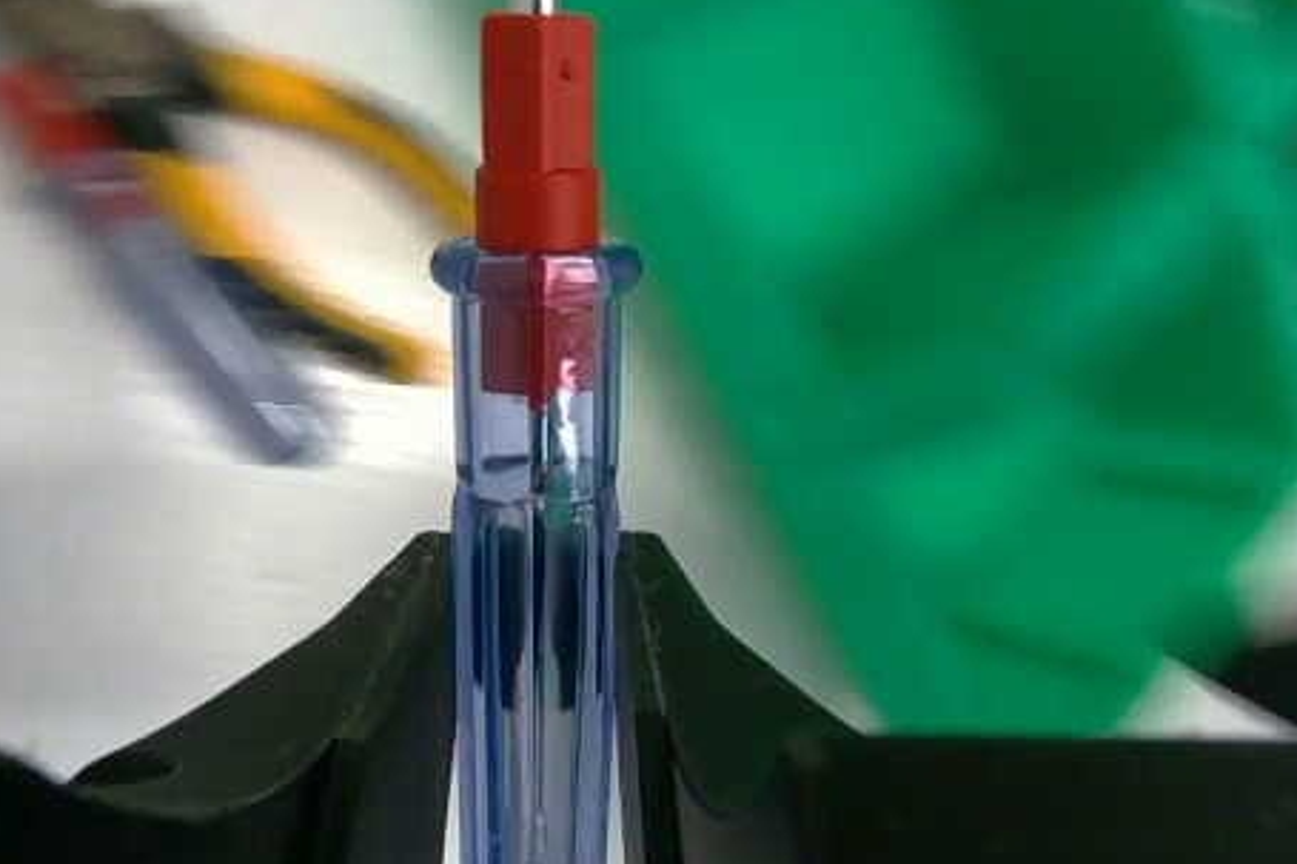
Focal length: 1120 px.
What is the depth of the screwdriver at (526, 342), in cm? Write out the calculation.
Actual size: about 1.9 cm
Opposite edges: (454, 342), (619, 342)
Size in the image = 619 - 454 = 165 px
Depth = focal length * actual size / size in the image = 1120 * 1.9 / 165 = 12.9 cm
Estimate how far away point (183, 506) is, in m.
0.254
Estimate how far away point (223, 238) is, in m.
0.246
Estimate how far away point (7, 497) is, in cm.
23.5
